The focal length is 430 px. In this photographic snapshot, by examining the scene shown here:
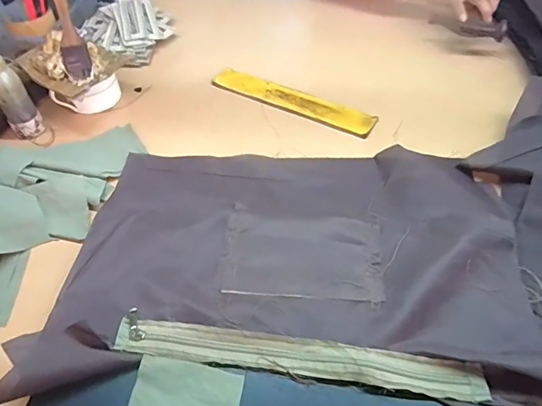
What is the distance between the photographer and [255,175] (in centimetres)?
57.3

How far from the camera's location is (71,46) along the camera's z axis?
599 mm

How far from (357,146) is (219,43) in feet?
1.191

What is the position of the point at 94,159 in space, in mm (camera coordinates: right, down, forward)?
(-245, -60, 593)

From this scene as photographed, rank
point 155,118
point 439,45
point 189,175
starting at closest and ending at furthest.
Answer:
point 189,175, point 155,118, point 439,45

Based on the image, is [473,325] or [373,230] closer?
[473,325]

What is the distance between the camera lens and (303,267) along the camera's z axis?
1.510 ft

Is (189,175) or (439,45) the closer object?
(189,175)

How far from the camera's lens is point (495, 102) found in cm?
66.8

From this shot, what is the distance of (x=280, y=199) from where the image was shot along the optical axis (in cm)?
53.2

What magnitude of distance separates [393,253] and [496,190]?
0.604ft

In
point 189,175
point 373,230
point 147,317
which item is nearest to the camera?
point 147,317

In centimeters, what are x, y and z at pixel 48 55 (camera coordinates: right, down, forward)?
(-32.5, -21.5, 61.9)

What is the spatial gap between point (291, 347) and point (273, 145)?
0.998 feet

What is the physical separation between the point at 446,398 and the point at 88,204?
17.67 inches

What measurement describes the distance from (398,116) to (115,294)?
0.460 meters

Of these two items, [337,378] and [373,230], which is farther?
[373,230]

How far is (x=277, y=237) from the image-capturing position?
0.487 m

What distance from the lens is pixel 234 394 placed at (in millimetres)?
380

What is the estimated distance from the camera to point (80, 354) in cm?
38.9

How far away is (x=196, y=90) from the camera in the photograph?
711mm

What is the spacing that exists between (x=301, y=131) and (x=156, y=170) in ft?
0.709

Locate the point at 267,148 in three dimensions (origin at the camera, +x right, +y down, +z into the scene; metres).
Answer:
(-0.005, -0.077, 0.615)
